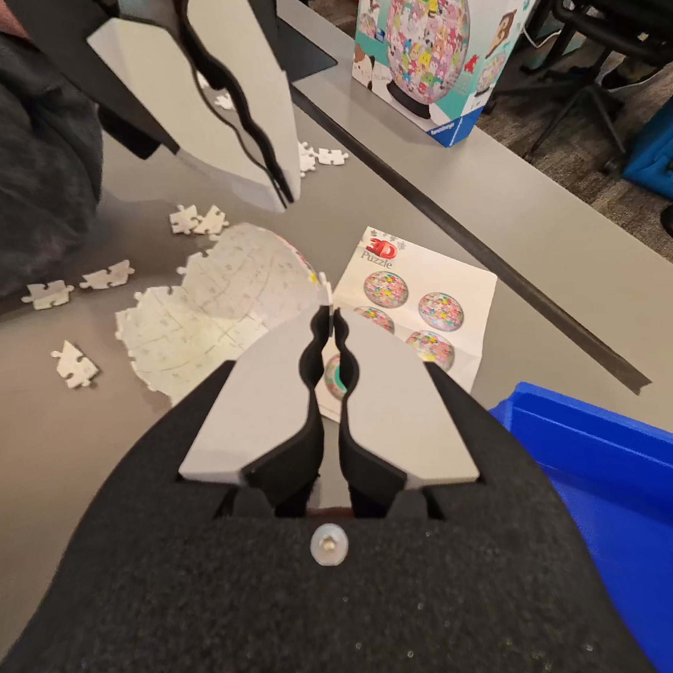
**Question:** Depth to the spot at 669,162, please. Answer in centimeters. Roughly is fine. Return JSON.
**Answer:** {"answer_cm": 127}

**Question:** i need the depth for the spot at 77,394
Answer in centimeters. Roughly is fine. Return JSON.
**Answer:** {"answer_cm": 25}

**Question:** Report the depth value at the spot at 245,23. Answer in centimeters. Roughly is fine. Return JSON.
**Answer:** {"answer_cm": 13}

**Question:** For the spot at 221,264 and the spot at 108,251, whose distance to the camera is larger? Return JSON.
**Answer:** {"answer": "spot at 108,251"}

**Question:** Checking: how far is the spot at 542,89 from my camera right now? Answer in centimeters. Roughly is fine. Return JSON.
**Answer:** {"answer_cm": 149}

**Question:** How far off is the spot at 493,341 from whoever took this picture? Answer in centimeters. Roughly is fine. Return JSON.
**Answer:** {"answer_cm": 30}

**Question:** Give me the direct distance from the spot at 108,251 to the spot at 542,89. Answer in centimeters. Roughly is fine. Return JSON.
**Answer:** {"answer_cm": 206}

